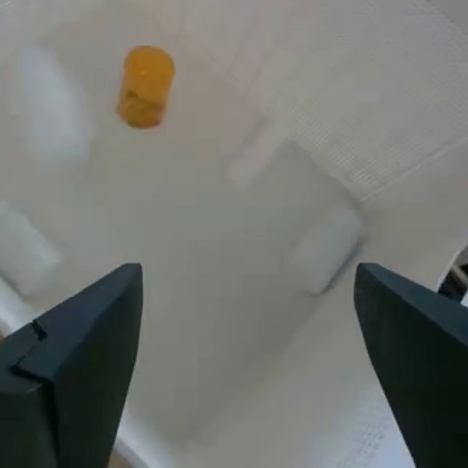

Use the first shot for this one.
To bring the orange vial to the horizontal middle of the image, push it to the right.
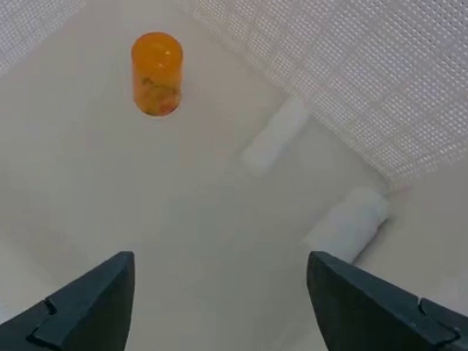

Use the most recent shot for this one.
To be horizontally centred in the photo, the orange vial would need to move right.
